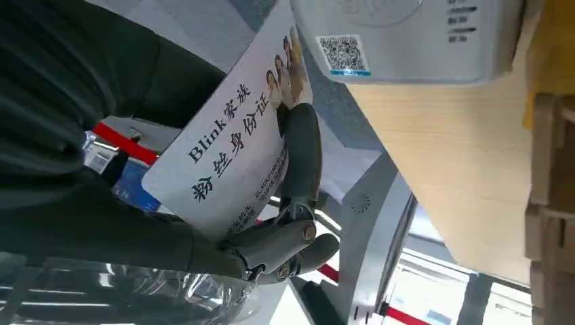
The surface at (466, 165) is further than the sensor at (407, 40) by how much? (Unit: centimetres)
Answer:
11.4
Estimate the distance from the camera to the surface at (325, 89). (Unit: centimetres)
Answer:
157.9
Order the surface at (427, 103) and the surface at (215, 26) by distance to the camera: which is closest?
Answer:
surface at (427, 103)
Does the surface at (384, 103) sit beyond the 10cm mark from the camera? Reply YES or NO.
Answer:
YES
I'd like the distance from the camera to the surface at (403, 40). (Unit: centimetres)
Answer:
11.8
What's the z-distance of the surface at (344, 14) from the camera? (Unit: centimetres)
Answer:
12.0
What's the distance between the sensor at (407, 40) and the surface at (344, 14)? (Unit: centimetres)
Answer:
2.8
